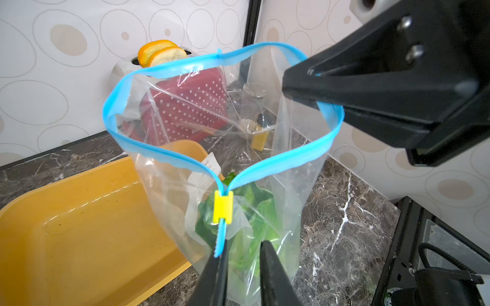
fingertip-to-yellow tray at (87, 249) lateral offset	Left: 28.6 cm
